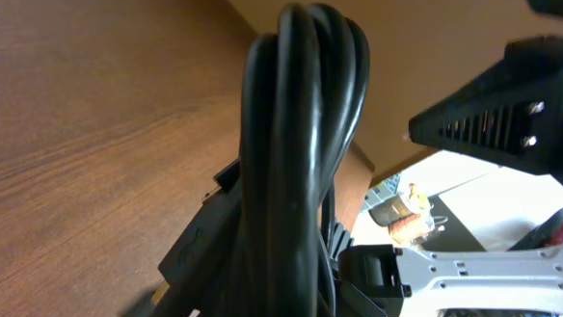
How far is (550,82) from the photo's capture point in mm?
161

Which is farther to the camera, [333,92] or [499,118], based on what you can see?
[499,118]

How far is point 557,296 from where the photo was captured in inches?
12.44

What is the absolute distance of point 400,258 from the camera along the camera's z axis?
0.36 metres

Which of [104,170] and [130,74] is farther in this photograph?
[130,74]

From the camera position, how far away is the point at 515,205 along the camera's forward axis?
83.59 inches

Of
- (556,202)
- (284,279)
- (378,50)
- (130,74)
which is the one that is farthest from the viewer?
(556,202)

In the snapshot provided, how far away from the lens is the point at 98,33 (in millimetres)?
498

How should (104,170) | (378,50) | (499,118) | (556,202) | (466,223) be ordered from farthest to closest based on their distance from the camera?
(466,223) → (556,202) → (378,50) → (104,170) → (499,118)

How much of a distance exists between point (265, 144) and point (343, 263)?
342mm

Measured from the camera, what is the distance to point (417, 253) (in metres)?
0.36

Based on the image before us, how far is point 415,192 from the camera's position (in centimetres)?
232.1

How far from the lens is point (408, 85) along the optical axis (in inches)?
30.57

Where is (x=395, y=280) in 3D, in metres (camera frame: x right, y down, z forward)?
(0.127, 0.137, 0.348)

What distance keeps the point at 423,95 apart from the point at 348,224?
0.37 meters

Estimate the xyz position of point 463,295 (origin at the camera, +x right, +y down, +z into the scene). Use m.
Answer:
(0.196, 0.148, 0.337)

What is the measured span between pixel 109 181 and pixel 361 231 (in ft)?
6.64

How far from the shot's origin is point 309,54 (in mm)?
68

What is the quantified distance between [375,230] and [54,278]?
2.26 m

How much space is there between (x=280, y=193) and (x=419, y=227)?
2522 millimetres

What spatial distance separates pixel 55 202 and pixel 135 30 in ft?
1.20

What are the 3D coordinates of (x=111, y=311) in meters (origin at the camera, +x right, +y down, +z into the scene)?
(-0.171, 0.154, 0.305)

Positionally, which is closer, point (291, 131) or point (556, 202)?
point (291, 131)
